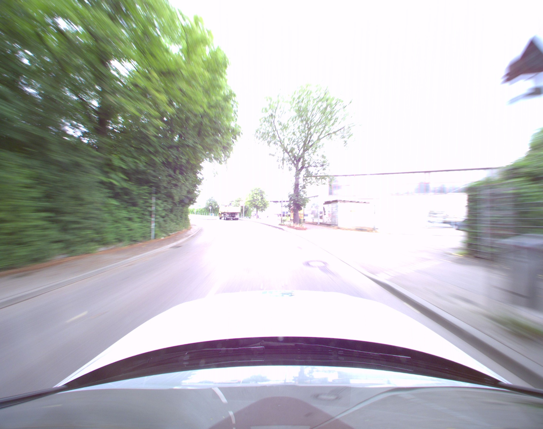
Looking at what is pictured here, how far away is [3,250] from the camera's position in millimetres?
5205

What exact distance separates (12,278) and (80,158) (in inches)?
162

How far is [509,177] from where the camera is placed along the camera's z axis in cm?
666

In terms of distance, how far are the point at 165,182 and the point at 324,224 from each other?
49.9 feet

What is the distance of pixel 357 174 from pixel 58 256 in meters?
40.7

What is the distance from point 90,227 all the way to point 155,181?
17.1 feet

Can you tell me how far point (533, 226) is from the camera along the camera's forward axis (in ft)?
17.0

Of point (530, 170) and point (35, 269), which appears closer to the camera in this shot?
point (35, 269)

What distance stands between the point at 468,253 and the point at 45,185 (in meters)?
13.8

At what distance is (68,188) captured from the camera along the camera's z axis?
23.1 ft

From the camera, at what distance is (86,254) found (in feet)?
24.0

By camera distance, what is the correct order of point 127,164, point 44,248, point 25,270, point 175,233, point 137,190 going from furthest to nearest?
point 175,233 > point 137,190 > point 127,164 > point 44,248 > point 25,270

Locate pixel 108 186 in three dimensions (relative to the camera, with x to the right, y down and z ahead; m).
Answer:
(-7.65, -1.21, 9.31)

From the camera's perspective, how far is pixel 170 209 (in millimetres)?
14562

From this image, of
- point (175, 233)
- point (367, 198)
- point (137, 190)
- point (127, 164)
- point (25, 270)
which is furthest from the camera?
point (367, 198)

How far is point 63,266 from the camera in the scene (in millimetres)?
5824

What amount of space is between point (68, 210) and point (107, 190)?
2.48 m

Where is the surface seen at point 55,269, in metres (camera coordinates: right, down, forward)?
(-5.96, 1.49, 5.50)

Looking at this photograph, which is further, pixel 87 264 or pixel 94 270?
pixel 87 264

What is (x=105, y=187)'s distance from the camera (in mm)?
8898

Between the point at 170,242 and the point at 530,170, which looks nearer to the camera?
the point at 530,170

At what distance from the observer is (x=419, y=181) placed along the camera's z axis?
3613 centimetres

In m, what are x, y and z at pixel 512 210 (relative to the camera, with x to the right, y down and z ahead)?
(6.47, -0.08, 5.54)
